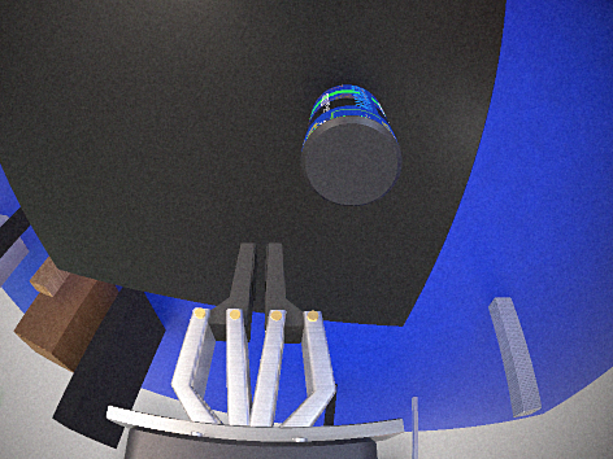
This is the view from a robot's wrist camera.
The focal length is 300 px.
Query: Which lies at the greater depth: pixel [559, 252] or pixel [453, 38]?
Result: pixel [559, 252]
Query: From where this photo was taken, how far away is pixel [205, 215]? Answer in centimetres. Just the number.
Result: 39.3
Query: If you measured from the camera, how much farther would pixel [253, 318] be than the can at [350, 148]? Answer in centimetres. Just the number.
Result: 158.1
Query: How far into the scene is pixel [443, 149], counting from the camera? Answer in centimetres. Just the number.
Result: 29.7
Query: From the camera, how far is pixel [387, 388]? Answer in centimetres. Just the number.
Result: 236.5
